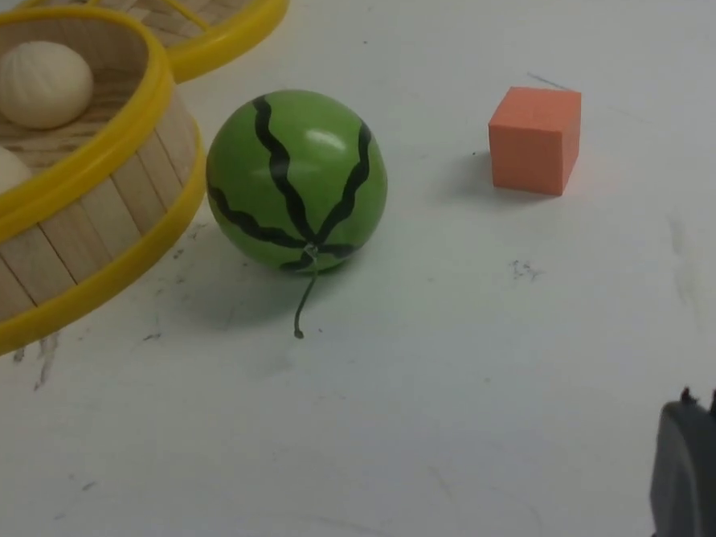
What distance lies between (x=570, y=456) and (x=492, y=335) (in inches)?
2.34

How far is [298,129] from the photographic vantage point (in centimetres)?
27.6

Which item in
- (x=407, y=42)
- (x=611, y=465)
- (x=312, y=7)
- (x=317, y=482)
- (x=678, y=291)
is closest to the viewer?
(x=611, y=465)

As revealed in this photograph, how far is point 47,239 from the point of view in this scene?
1.013ft

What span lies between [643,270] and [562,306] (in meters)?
0.037

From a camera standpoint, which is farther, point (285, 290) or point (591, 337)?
point (285, 290)

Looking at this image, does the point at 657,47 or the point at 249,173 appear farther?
the point at 657,47

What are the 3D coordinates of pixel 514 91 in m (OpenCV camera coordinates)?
(0.072, -0.082, 0.334)

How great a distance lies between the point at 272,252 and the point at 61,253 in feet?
0.304

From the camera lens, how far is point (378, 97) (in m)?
0.426

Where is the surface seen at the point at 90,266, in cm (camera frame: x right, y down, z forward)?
(-11.5, -0.1, 32.7)

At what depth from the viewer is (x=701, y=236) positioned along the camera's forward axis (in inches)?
11.31

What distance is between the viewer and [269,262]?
30.1cm

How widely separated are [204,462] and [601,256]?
17.2cm

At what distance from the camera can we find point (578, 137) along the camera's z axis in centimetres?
33.3

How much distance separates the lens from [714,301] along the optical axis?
0.858 ft

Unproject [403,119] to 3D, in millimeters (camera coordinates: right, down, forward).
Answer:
(25, -82, 403)

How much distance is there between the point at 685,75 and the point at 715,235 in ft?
0.425

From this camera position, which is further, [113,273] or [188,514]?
[113,273]

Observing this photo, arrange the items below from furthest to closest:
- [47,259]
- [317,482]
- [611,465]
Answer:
[47,259], [317,482], [611,465]

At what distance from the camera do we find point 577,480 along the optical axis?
0.221 meters

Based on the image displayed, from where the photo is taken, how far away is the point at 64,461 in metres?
0.275

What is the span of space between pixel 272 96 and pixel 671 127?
0.635 ft
